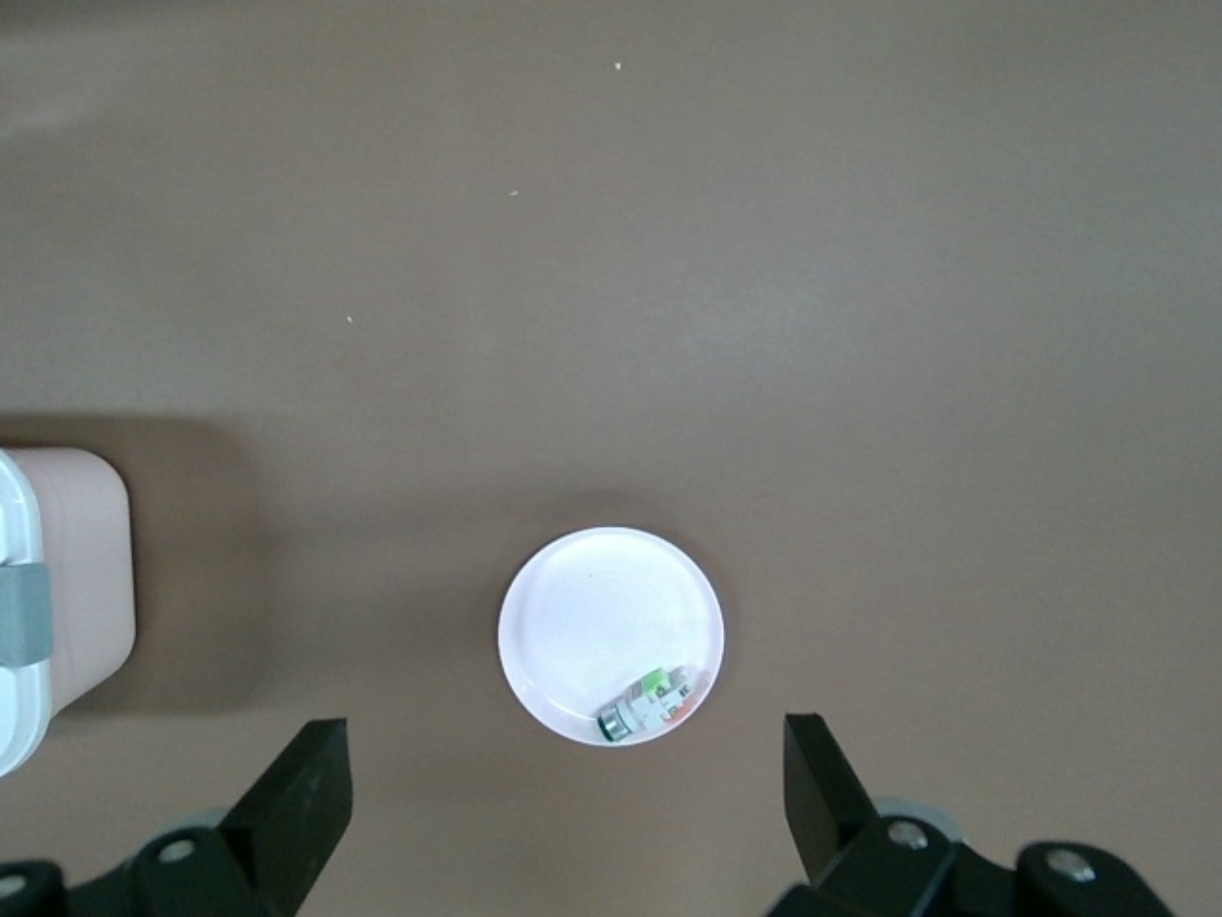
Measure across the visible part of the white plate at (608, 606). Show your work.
Physical size ≈ 18.4 cm
Edges: (499, 637), (722, 637)
Apparent size = 722 − 499 = 223 px
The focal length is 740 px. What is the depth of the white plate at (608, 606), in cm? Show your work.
Depth = focal length × physical size ÷ apparent size = 740 × 18.4 ÷ 223 = 61.1 cm
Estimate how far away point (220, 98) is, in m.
0.587
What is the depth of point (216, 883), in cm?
9.5
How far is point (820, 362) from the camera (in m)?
0.599
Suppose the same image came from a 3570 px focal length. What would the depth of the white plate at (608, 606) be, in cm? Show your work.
Depth = focal length × physical size ÷ apparent size = 3570 × 18.4 ÷ 223 = 294.6 cm
